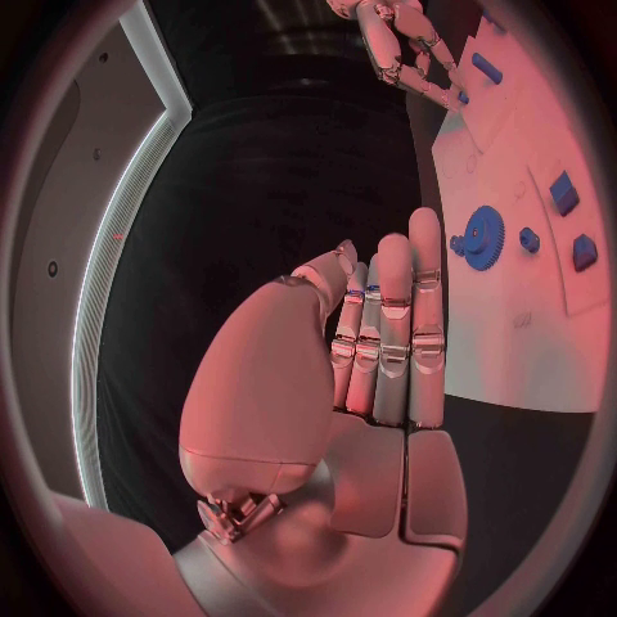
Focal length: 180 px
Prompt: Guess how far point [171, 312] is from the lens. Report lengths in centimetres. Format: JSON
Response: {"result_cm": 64.8}

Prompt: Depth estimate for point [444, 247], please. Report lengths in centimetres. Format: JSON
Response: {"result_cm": 22.9}

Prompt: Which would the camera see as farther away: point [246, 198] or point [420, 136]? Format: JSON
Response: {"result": "point [246, 198]"}

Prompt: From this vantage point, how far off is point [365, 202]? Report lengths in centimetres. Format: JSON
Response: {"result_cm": 67.0}

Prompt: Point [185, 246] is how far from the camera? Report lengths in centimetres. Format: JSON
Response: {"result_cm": 69.7}

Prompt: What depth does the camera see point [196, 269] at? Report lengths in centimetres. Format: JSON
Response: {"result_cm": 66.9}

